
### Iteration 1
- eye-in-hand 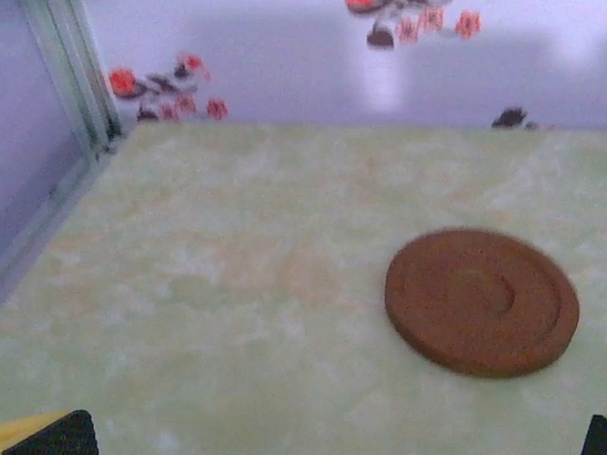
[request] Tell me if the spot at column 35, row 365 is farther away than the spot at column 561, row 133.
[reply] no

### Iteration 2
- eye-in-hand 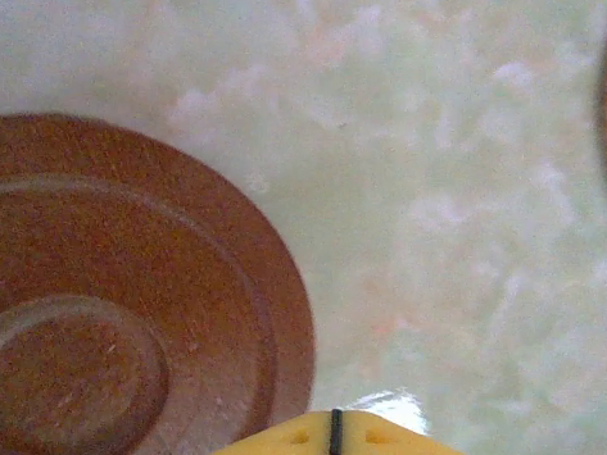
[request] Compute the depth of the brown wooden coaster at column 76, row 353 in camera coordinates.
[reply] The depth is 10.5 centimeters.

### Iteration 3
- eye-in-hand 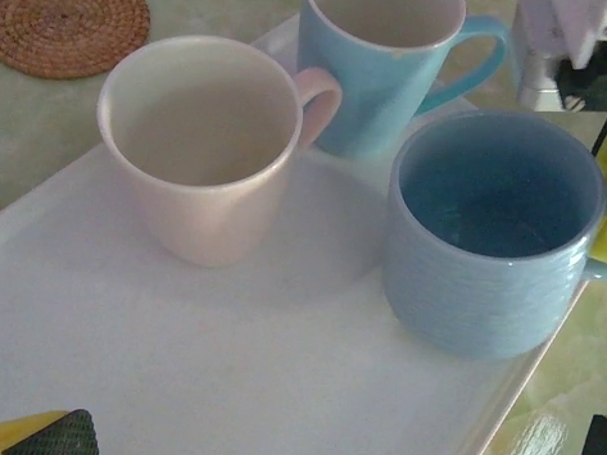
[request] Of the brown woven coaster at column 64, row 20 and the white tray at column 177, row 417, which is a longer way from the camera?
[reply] the brown woven coaster
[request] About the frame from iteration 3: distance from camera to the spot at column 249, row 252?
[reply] It's roughly 27.9 centimeters from the lens.
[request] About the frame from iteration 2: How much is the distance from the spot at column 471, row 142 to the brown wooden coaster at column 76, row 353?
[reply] Around 11.3 centimeters.
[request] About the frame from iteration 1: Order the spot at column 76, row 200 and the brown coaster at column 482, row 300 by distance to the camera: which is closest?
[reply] It's the brown coaster at column 482, row 300.
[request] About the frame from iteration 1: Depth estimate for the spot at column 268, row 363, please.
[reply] It's about 27.0 centimeters away.
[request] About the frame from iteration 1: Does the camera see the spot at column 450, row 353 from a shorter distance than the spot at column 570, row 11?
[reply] yes
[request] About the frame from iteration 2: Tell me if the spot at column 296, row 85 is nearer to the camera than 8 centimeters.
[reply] no
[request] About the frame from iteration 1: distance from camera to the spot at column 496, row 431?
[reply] Close to 22.9 centimeters.
